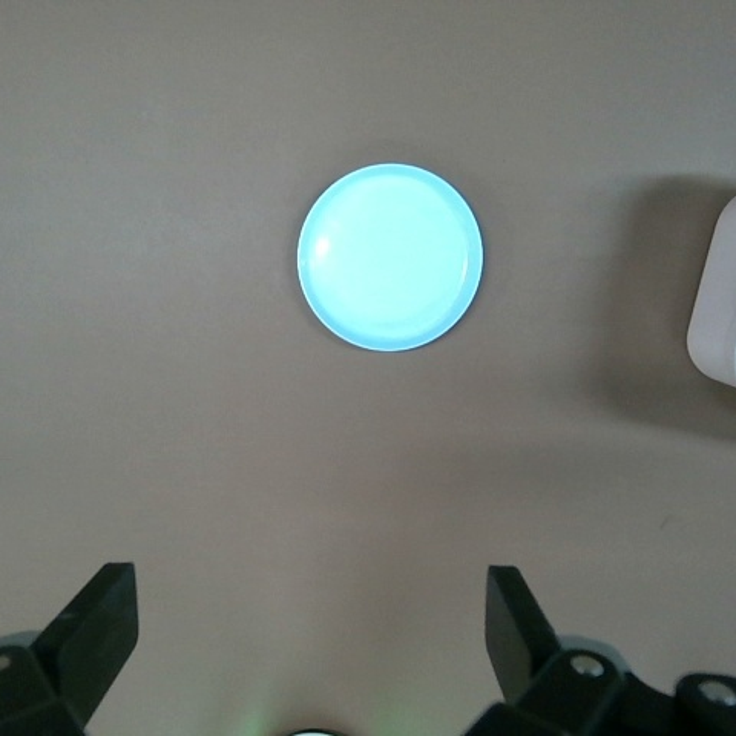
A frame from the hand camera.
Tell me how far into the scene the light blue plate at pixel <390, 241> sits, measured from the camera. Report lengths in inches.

Approximately 23.9 inches

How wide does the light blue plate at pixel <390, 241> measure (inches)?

Approximately 7.3 inches

